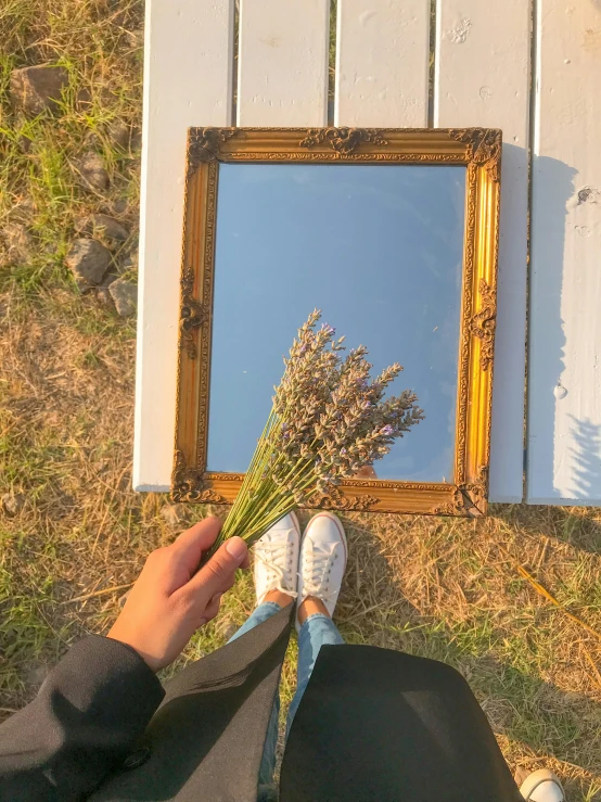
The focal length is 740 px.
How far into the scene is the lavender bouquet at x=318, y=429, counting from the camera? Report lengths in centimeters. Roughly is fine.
It's about 79 cm away.
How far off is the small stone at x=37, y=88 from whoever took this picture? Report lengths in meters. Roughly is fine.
The camera is 1.38 m from the small stone at x=37, y=88.
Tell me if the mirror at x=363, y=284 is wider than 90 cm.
no
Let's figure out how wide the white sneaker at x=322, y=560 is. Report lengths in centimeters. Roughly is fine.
I'd say 8 cm.
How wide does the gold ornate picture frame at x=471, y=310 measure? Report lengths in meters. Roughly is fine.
Probably around 0.46 m.
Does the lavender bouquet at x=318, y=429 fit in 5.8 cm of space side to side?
no
